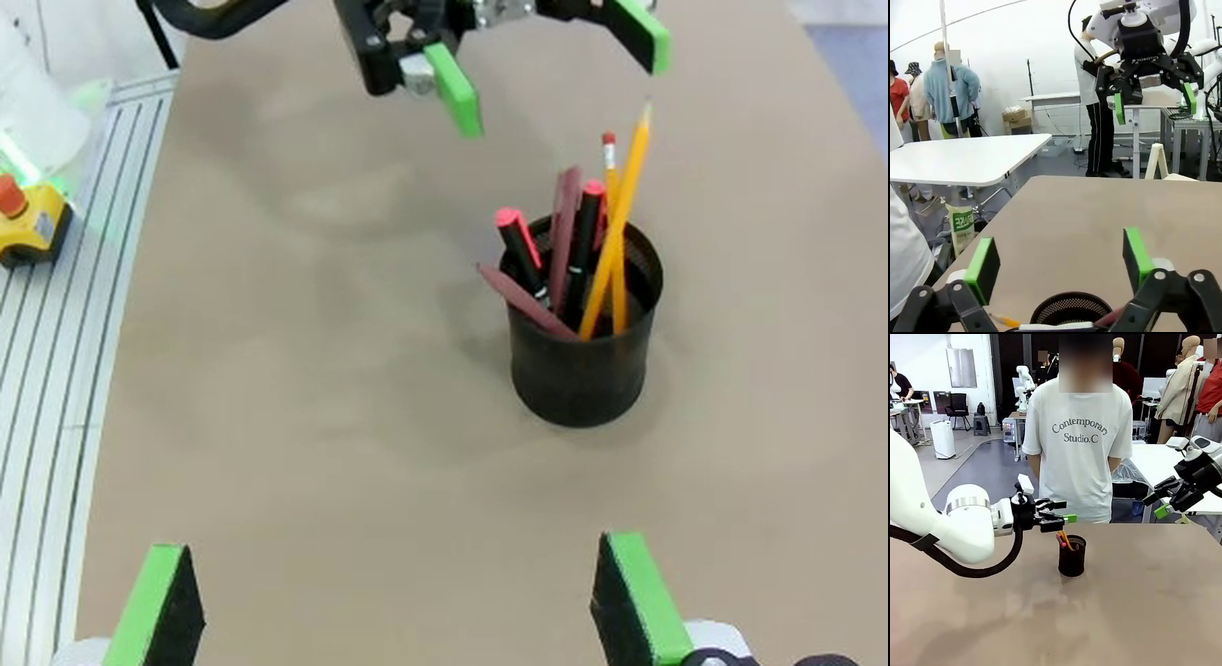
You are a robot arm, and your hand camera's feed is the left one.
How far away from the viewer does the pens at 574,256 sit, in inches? ~15.9 in
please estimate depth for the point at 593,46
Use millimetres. ~621 mm
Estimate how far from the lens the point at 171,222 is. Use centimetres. ~57.5 cm
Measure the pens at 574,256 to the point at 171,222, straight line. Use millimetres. ~341 mm
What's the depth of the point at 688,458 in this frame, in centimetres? ~41.6 cm
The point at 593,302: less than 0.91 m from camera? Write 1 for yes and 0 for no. 1
